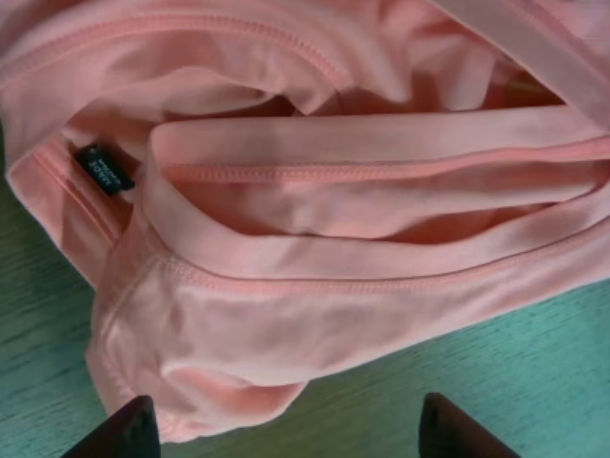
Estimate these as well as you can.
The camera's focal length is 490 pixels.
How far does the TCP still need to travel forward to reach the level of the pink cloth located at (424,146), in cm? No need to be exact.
9 centimeters
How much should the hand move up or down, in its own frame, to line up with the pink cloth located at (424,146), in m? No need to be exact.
0.03 meters up
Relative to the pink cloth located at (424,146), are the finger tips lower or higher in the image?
lower
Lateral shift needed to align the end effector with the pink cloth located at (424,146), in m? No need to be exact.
0.04 meters right
